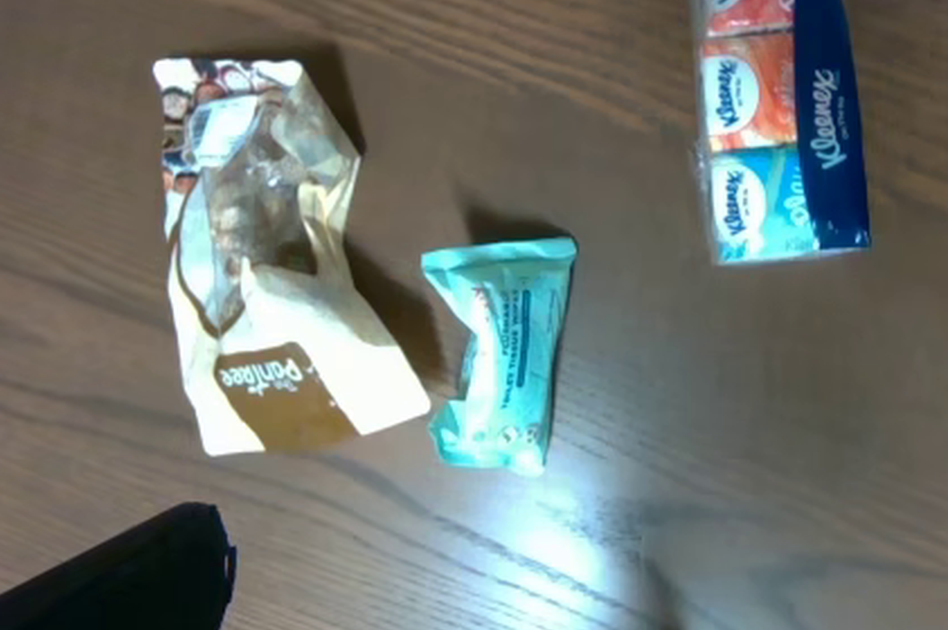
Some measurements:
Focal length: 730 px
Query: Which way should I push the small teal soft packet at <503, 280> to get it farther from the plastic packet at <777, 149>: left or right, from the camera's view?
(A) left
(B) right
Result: A
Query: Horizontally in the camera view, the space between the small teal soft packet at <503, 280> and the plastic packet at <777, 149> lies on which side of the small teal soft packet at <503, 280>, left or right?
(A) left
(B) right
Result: B
